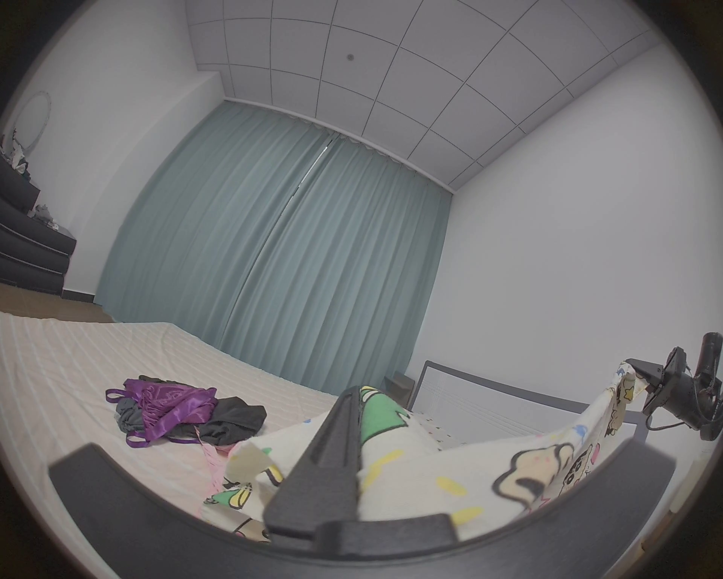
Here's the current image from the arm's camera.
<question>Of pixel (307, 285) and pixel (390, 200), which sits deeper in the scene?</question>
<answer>pixel (390, 200)</answer>
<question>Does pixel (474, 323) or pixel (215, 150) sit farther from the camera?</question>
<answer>pixel (215, 150)</answer>
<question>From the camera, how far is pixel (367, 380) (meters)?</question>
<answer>1.67</answer>
